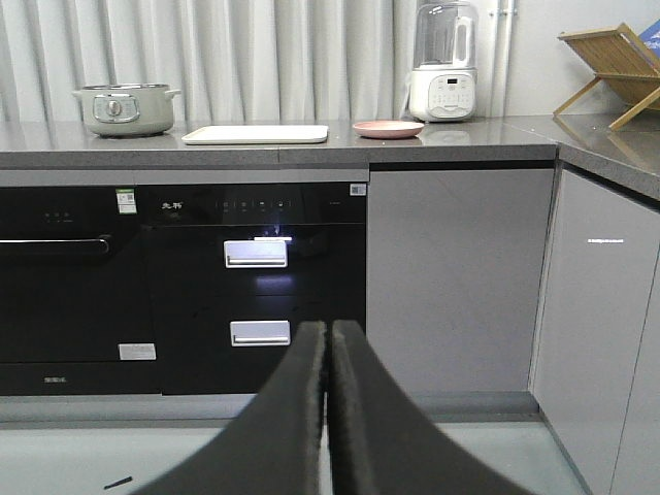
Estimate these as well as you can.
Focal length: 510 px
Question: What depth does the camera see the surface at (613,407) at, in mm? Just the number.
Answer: 1037

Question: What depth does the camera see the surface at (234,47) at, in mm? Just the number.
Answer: 1766

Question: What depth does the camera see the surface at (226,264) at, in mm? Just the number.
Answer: 1363

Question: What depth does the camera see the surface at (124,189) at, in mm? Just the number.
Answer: 1295

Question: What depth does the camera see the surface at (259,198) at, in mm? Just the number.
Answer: 1302

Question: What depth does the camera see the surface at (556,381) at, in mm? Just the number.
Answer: 1313

